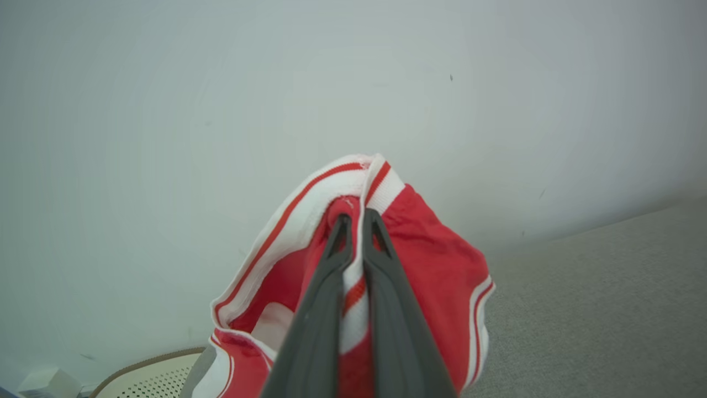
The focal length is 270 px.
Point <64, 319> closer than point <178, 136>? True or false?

false

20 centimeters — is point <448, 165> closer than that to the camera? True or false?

false

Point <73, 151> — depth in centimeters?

34.1 centimeters

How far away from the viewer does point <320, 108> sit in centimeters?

36.5 centimeters

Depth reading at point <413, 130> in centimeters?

39.4 centimeters

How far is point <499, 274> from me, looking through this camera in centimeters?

35.8 centimeters

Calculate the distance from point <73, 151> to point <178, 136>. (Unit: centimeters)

14.1 centimeters

